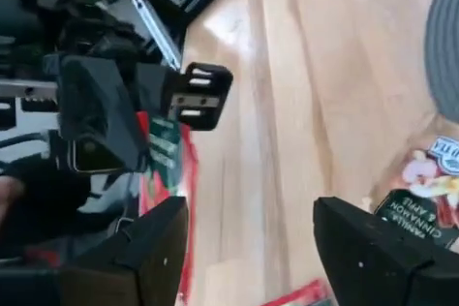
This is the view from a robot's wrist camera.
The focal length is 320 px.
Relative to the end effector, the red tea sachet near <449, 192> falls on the right.
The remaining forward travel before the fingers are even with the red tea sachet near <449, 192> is 54 mm.
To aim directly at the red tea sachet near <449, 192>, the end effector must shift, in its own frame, down.
